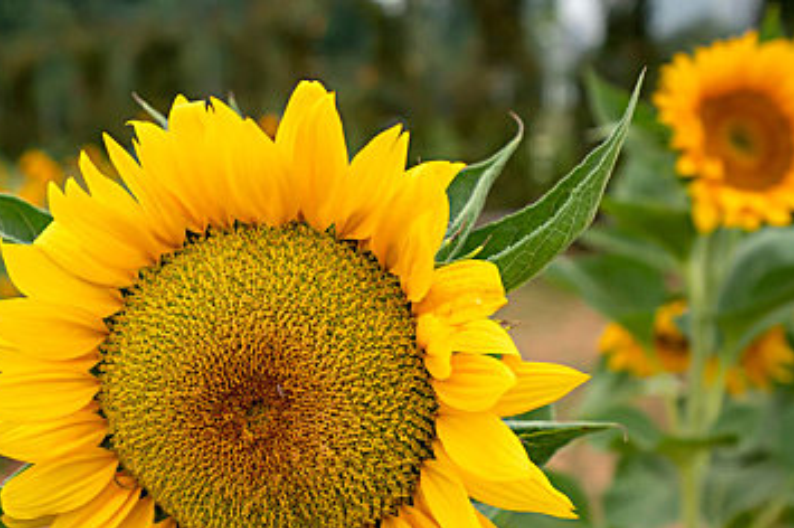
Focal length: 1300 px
closer to viewer the flower head profile @ [260, 392] vs the sunflower stem @ [701, 428]	flower head profile
camera range to the broad green leaf @ [551, 213] (metres)	0.450
estimated depth of the spot at [235, 504] (metres)	0.456
